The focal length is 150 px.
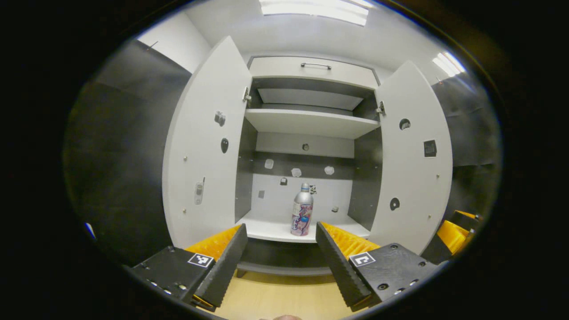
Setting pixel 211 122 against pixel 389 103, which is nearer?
pixel 211 122

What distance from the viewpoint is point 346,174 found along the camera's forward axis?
0.633 metres

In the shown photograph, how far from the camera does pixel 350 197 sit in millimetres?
624

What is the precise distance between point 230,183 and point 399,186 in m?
0.460

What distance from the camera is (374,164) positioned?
0.443 meters

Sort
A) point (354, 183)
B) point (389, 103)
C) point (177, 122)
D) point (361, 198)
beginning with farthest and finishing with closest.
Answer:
1. point (354, 183)
2. point (361, 198)
3. point (389, 103)
4. point (177, 122)

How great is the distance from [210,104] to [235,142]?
0.531ft

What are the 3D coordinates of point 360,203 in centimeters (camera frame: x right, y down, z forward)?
(31.5, 19.6, 50.7)

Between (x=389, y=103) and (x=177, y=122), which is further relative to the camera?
(x=389, y=103)

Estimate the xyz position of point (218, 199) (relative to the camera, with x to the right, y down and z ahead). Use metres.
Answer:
(-0.155, 0.100, 0.302)

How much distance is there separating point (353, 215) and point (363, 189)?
0.501ft

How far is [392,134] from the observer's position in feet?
1.077

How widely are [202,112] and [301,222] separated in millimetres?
419

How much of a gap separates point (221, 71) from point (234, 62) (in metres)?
0.083

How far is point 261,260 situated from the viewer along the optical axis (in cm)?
43.5

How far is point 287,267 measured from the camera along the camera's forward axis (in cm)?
39.7

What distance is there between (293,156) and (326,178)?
0.645 feet

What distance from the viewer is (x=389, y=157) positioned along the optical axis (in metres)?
0.344

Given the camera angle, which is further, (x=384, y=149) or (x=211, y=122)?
(x=384, y=149)

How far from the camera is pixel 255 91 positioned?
1.685 feet

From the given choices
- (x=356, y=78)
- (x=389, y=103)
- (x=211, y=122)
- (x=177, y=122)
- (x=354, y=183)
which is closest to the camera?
(x=177, y=122)

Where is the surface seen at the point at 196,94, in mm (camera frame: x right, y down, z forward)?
(-151, -132, 185)

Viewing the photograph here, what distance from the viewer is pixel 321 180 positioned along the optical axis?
0.635 meters
